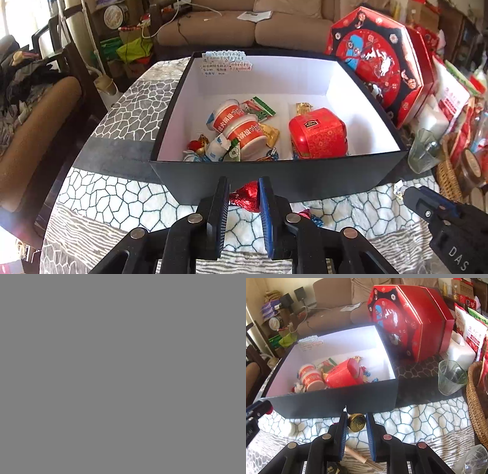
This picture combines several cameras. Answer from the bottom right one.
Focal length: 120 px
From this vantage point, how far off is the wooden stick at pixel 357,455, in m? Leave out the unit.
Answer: 0.195
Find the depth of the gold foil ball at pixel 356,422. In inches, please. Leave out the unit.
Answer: 4.5
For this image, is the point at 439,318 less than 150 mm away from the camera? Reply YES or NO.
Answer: NO.
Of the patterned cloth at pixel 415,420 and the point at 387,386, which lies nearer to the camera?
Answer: point at 387,386
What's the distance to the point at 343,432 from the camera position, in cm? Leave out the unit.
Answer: 7.8
